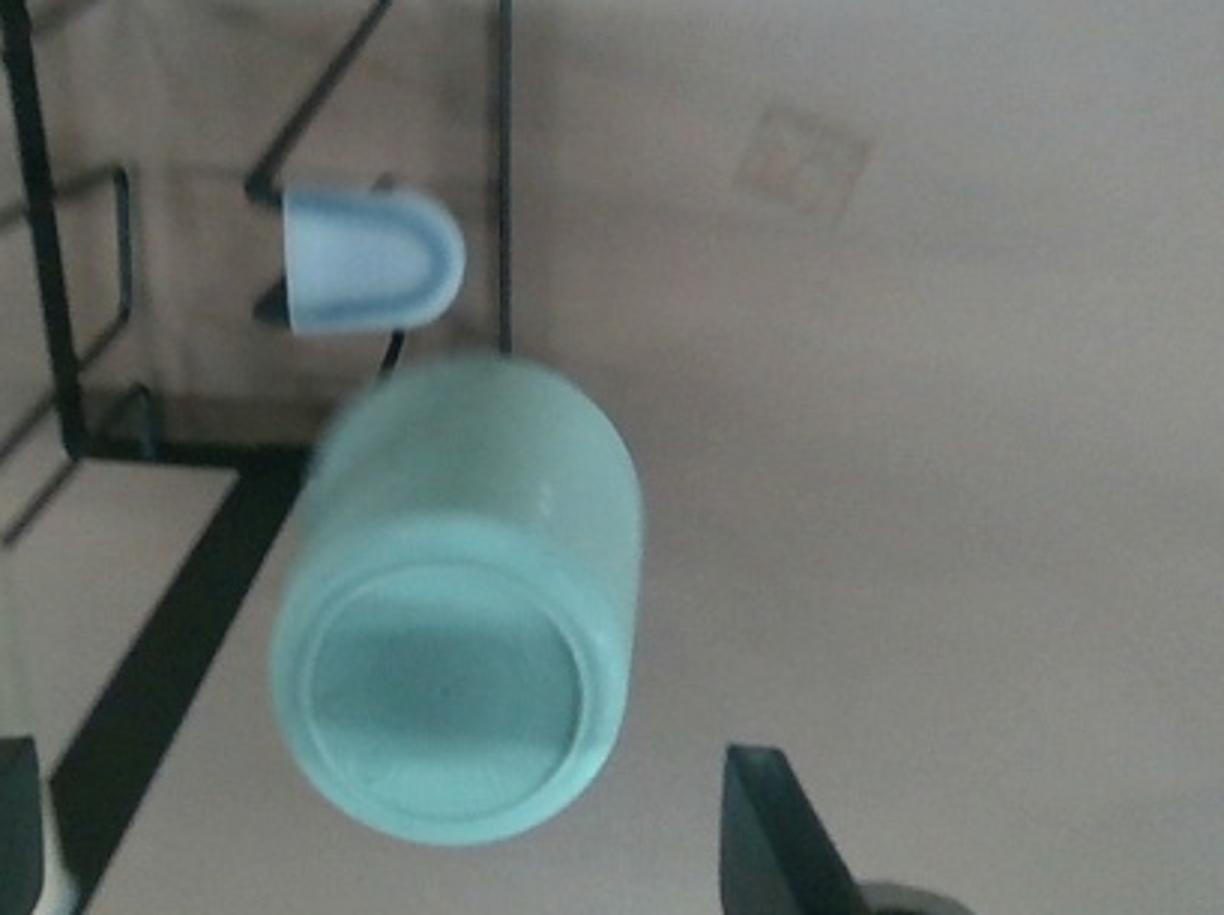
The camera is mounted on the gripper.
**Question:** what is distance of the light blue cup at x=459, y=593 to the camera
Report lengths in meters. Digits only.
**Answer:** 0.182

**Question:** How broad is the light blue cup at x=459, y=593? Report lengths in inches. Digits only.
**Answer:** 2.3

